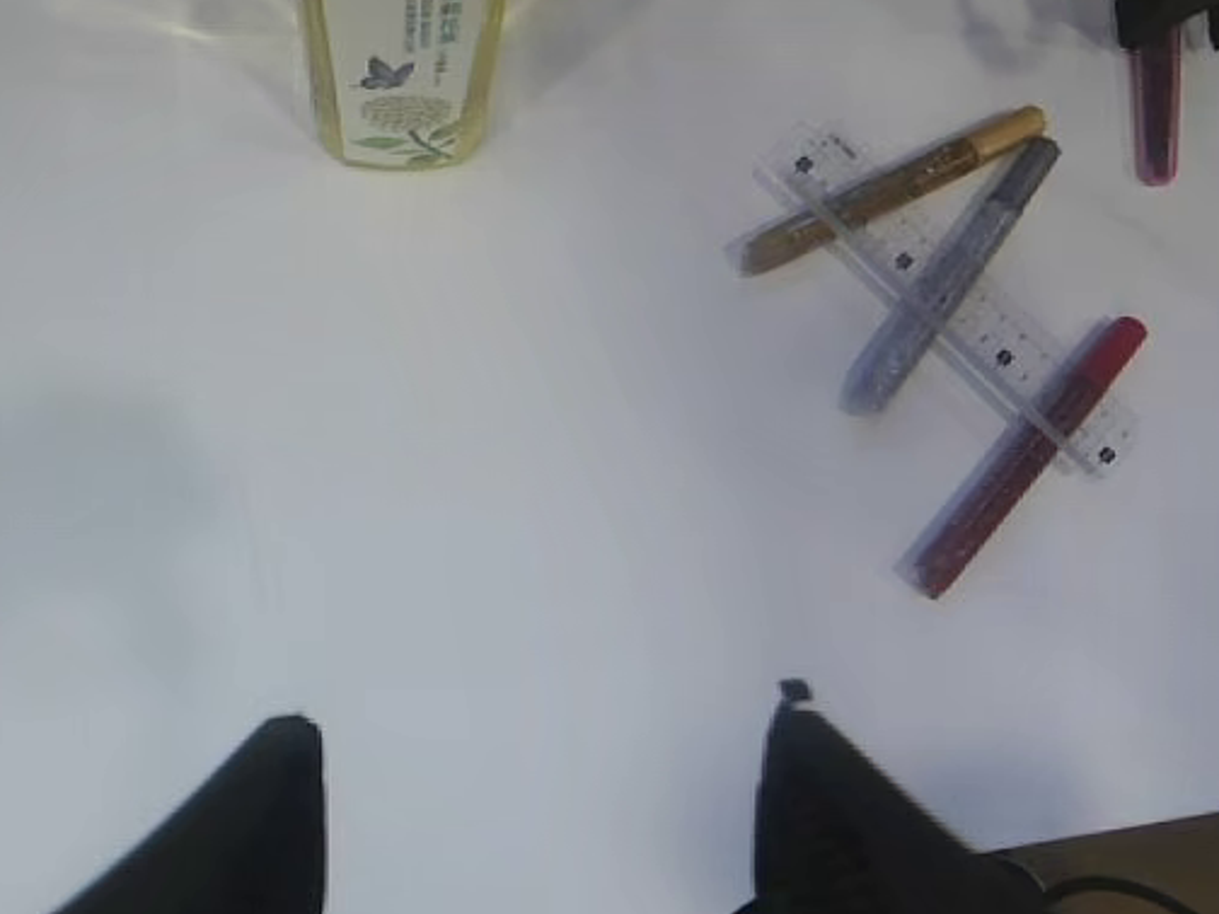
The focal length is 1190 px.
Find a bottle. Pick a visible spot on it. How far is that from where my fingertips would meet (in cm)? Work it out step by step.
Where the fingertips would meet: at (544, 799), depth ≈ 12.0 cm
Bottle: at (405, 56), depth ≈ 34.4 cm
Ahead = object depth - fingertip depth = 34.4 - 12.0 = 22.4 cm
Right of the fingertips ≈ -3.6 cm
Down from the fingertips ≈ -15.6 cm
Total distance = √(ahead² + right² + down²) = √(22.4² + (-3.6)² + (-15.6)²) = 27.5 cm
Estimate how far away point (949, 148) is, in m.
0.444
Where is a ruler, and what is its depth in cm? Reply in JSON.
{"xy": [988, 330], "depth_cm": 44.6}
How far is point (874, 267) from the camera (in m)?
0.444
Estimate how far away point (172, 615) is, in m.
0.395
